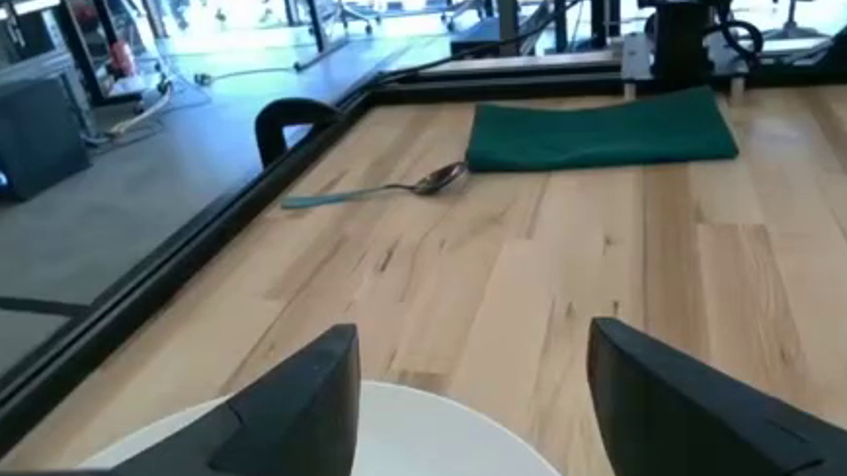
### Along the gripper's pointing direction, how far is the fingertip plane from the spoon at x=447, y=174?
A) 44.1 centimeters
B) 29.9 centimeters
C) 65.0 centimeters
A

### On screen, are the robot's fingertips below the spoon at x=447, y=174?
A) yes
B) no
A

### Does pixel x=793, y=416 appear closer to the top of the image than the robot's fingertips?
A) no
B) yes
A

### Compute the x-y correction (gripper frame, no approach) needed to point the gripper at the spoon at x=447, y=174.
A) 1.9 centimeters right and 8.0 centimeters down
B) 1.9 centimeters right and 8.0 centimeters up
A

